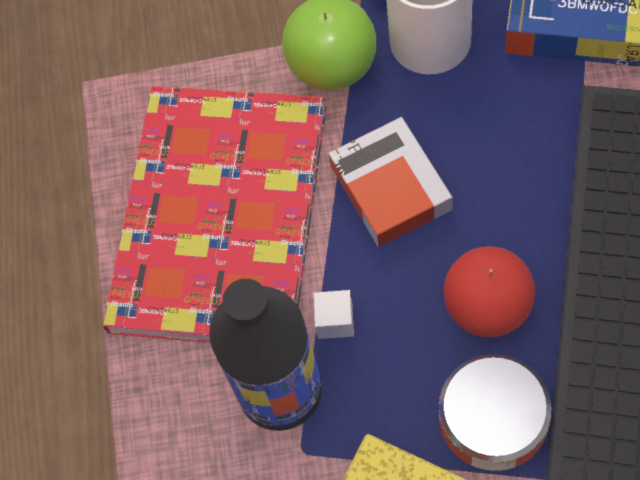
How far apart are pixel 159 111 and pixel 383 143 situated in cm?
20.2

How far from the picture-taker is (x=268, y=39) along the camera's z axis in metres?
2.28

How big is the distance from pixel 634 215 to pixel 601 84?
5.35 inches

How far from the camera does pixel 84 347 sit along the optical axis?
2073 mm

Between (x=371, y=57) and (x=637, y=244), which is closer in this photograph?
(x=637, y=244)

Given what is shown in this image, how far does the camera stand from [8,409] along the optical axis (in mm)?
2041

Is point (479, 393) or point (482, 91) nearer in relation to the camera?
point (479, 393)

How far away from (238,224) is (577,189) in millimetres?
284

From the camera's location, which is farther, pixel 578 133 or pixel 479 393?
pixel 578 133

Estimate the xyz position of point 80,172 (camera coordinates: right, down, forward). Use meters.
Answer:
(-0.412, -0.116, 2.207)

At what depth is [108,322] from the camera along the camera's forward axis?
105.1 cm

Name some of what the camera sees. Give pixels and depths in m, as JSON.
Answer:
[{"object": "book", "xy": [213, 206], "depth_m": 1.086}, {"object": "bottle", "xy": [266, 355], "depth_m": 0.884}]

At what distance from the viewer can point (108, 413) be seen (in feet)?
6.64

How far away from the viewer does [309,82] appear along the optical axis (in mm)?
1108

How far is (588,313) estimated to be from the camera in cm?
101.8

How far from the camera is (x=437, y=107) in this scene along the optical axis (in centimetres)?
112.7

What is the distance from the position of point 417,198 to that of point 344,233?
0.230 feet

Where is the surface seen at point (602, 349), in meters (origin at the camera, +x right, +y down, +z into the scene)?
(0.221, 0.086, 1.005)
